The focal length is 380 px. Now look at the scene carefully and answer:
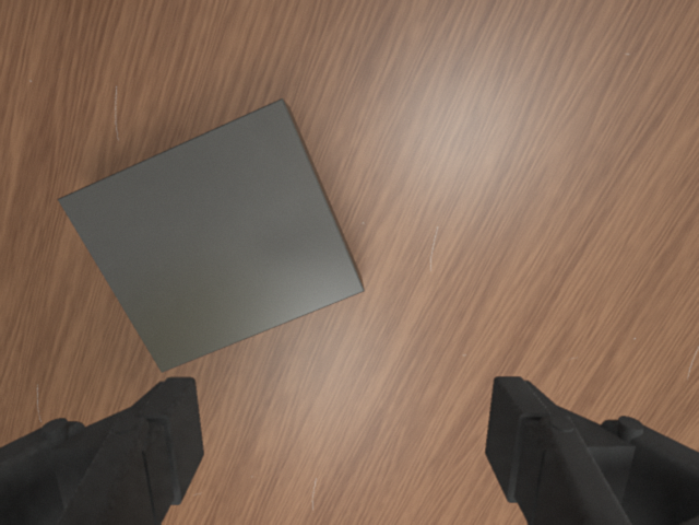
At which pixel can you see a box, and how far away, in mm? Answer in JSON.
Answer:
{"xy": [217, 237], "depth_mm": 206}

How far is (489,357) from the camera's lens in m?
0.260

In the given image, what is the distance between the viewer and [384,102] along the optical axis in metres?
0.219

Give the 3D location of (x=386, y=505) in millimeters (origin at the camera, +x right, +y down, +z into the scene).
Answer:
(28, 186, 288)

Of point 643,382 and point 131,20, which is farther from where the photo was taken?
point 643,382

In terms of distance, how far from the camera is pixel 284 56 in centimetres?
21.2

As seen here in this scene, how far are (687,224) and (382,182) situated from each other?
198mm

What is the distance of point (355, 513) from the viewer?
28.9cm

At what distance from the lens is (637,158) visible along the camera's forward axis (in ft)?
0.756

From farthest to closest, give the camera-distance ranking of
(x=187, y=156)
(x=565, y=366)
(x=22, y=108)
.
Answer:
(x=565, y=366) > (x=22, y=108) > (x=187, y=156)

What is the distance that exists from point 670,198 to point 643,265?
0.144ft

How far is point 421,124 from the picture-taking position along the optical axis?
8.77 inches

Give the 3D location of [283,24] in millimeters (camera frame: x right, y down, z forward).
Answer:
(-37, -131, 208)

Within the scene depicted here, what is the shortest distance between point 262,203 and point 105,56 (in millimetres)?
123

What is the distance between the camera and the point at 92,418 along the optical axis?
26.4 cm

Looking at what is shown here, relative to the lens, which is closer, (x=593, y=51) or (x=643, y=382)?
(x=593, y=51)

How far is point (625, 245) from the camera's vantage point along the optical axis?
0.243 meters

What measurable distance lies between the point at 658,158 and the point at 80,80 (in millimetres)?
344
